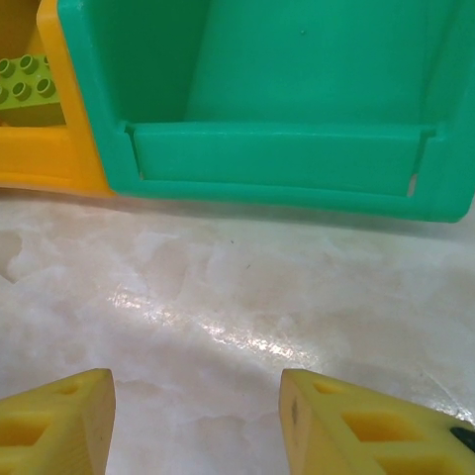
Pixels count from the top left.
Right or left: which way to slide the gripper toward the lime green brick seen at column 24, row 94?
left
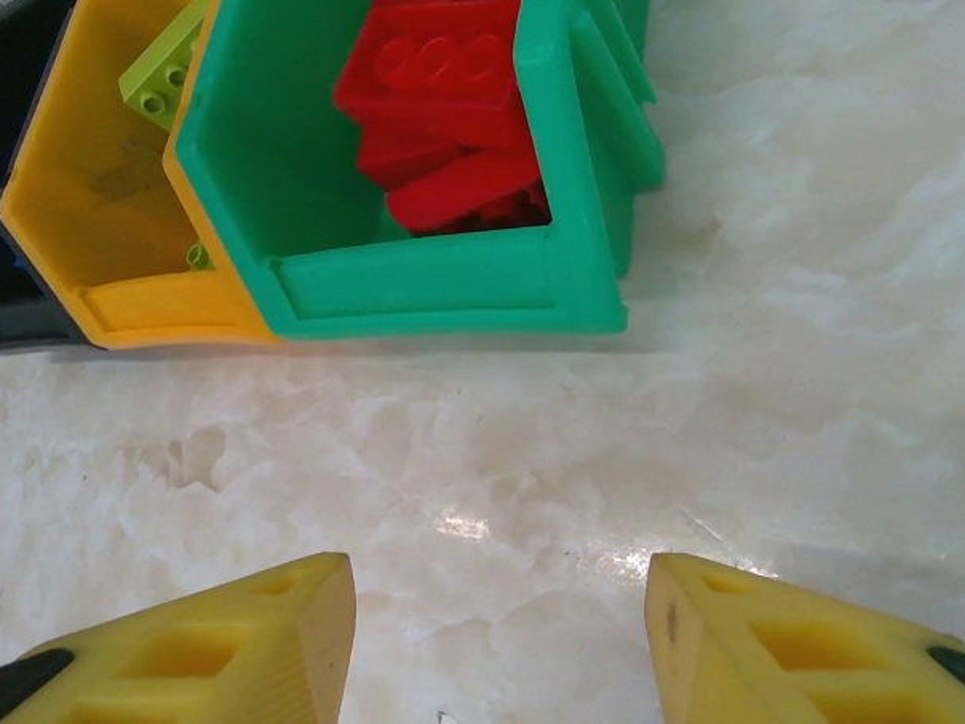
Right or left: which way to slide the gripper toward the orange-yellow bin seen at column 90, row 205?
left
